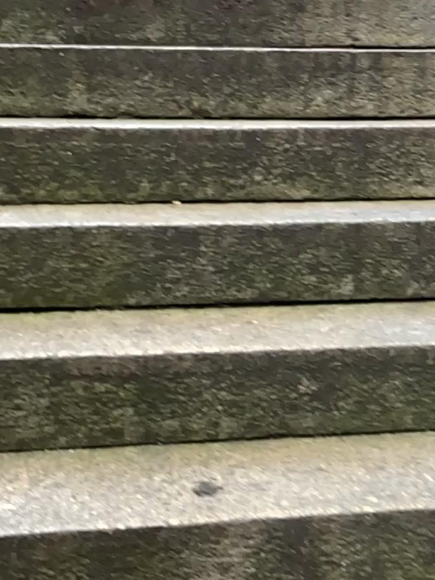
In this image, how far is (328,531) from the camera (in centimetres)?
145

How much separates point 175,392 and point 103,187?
0.62 m

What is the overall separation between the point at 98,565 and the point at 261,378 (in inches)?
18.2

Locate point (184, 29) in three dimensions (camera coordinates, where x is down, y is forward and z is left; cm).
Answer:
(-70, 278, 9)

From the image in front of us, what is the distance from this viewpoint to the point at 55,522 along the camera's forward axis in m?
1.43

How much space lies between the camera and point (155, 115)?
2364 millimetres

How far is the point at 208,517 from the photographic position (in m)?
1.45

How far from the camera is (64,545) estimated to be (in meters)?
1.40

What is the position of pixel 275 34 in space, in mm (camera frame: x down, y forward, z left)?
(-686, 2793, -156)

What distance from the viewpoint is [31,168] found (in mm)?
2195

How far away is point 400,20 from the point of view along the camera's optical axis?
292 centimetres

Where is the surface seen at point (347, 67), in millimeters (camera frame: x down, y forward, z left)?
(-567, 2649, -332)

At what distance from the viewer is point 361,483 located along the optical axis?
5.09 feet

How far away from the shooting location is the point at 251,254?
2000mm
